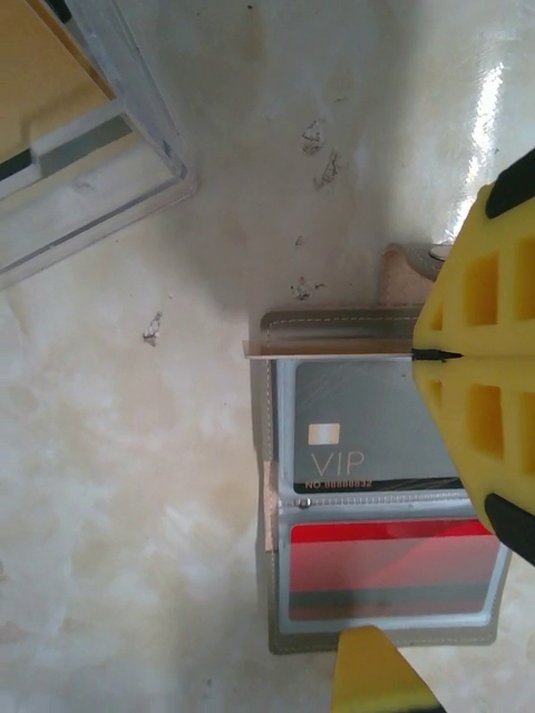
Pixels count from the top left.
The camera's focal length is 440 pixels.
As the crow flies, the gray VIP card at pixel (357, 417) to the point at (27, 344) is 0.12 m.
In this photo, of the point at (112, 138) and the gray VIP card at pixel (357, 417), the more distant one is the gray VIP card at pixel (357, 417).
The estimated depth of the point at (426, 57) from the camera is 0.13 m.
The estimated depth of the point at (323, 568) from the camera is 0.18 m.
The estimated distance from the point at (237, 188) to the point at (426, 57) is 0.07 m.
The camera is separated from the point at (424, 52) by 0.13 m.
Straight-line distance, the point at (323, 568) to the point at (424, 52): 0.18 m.
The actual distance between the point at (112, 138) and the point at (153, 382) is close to 0.08 m.
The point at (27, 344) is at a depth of 0.15 m.
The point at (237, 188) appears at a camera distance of 0.14 m.
